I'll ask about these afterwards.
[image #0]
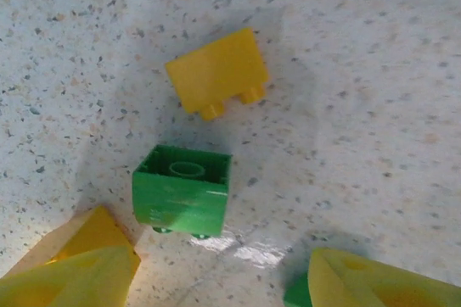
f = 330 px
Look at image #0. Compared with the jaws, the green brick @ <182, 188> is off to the left.
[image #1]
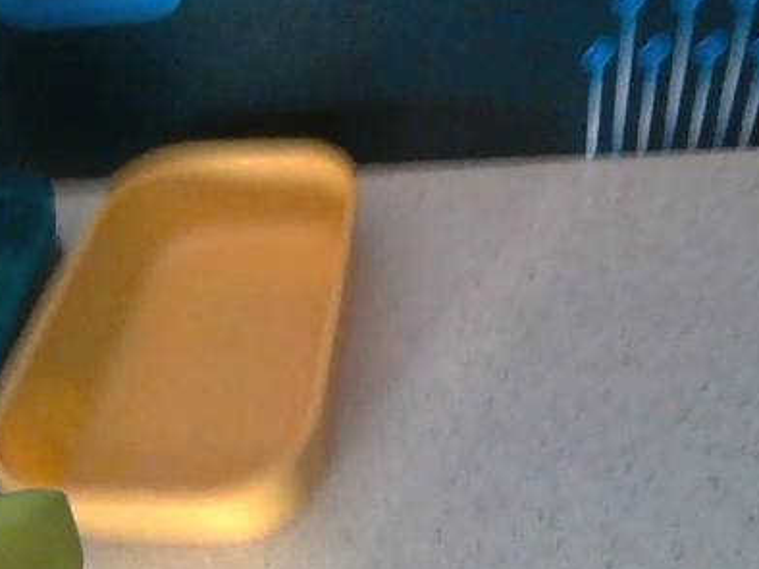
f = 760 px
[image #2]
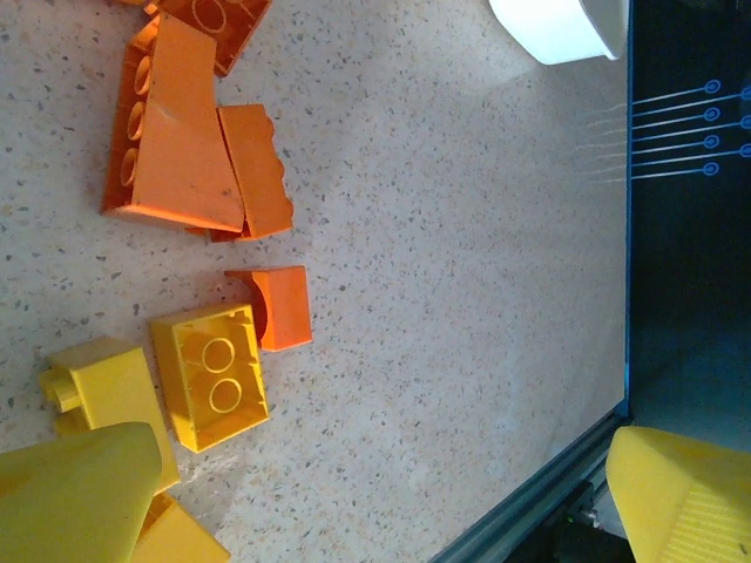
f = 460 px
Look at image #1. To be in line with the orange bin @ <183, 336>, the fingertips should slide 16 cm to the left.
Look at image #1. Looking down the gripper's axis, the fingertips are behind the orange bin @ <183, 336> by 32 cm.
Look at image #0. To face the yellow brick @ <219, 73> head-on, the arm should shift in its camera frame up.
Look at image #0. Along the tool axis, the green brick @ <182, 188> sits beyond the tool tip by 2 cm.
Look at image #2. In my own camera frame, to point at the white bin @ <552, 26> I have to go up.
